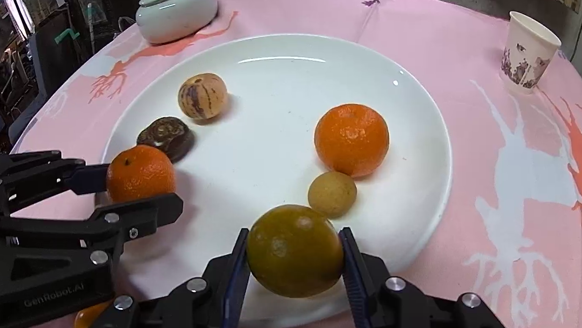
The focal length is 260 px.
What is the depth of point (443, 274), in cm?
13.0
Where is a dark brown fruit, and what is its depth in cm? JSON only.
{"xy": [168, 134], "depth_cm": 17.6}
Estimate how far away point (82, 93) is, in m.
0.282
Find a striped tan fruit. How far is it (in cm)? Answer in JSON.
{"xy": [203, 94], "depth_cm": 18.4}
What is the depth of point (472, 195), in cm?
15.6
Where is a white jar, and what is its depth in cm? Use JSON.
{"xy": [179, 6], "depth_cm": 29.5}
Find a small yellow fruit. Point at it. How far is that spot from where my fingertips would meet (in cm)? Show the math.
Where the fingertips would meet: at (299, 241), depth ≈ 12.9 cm
Small yellow fruit: at (332, 192), depth ≈ 13.8 cm
Forward = object depth − fingertip depth = 13.8 − 12.9 = 0.9 cm
Right of the fingertips ≈ 1.8 cm
Down from the fingertips ≈ -2.4 cm
Total distance = √(forward² + right² + down²) = √(0.9² + 1.8² + (-2.4)²) = 3.1 cm
